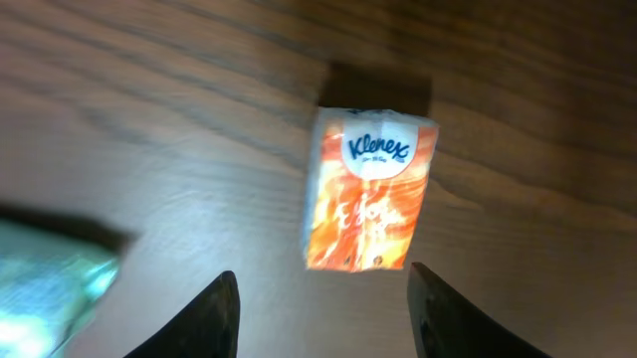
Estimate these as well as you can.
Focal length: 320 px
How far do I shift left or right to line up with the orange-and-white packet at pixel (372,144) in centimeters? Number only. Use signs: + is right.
+2.3

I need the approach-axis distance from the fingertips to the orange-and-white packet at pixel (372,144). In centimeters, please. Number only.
5.5

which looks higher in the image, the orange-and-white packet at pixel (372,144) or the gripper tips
The orange-and-white packet at pixel (372,144).

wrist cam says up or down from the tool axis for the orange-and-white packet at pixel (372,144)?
up

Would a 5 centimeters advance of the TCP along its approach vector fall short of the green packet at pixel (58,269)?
No.

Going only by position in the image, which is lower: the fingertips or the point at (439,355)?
The point at (439,355).

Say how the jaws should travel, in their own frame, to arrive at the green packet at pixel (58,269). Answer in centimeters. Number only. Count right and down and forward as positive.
[-11.4, +2.5, +3.9]

